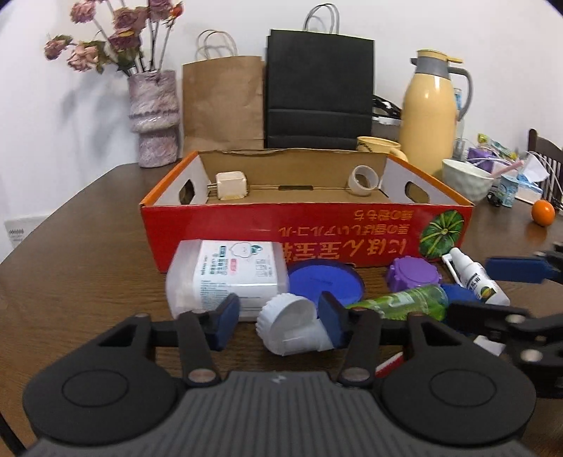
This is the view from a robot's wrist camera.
### Length of the straight line joining the round blue lid at (324, 281) and the white spray bottle at (475, 278)?
a. 14.9 centimeters b. 9.2 centimeters
a

### how far is the spot at (191, 52) from the red cardboard box at (317, 232) in real life
a. 62.5 centimeters b. 34.4 centimeters c. 113.6 centimeters
a

### Say whether the green bottle at (405, 302) sits closer to the lens than the white charger plug at (231, 185) does.
a. Yes b. No
a

### Measure the green bottle at (405, 302) to the white charger plug at (231, 185), straight line.
a. 17.6 centimeters b. 29.7 centimeters
b

### At what distance from the camera does the red cardboard box at (317, 232) appear?
a. 10.9 centimeters b. 22.3 centimeters c. 5.3 centimeters
b

